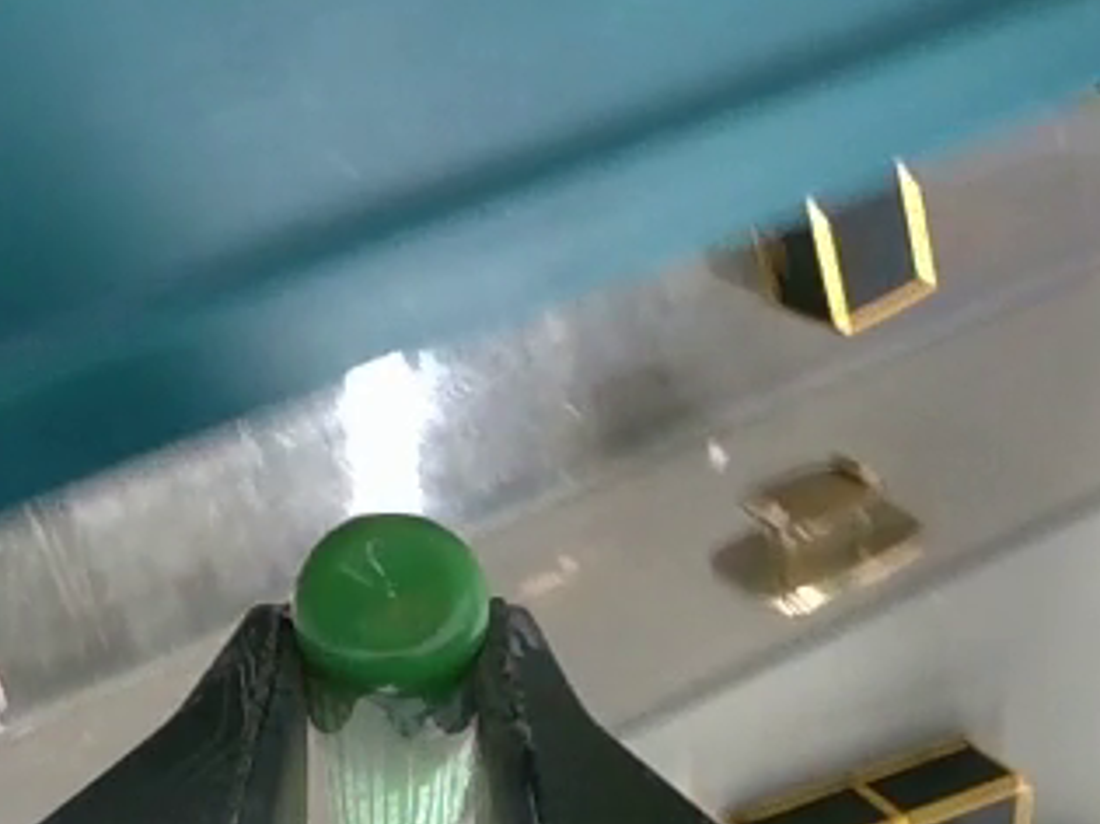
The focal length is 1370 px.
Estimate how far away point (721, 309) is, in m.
0.286
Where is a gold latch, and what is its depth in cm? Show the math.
Pixel: (829, 532)
Endpoints: (784, 480), (841, 592)
Span in the image = √((841 - 784)² + (592 - 480)²) = 126 px
True span ≈ 2.3 cm
Distance = focal length · true span / span in the image = 1370 · 2.3 / 126 = 25.0 cm
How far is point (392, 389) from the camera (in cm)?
26.4
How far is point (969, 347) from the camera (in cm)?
31.4
